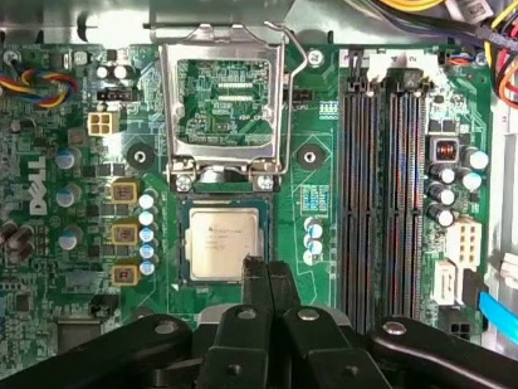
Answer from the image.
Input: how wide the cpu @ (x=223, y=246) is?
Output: 3.3 centimetres
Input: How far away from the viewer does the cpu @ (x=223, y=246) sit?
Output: 21.9 centimetres
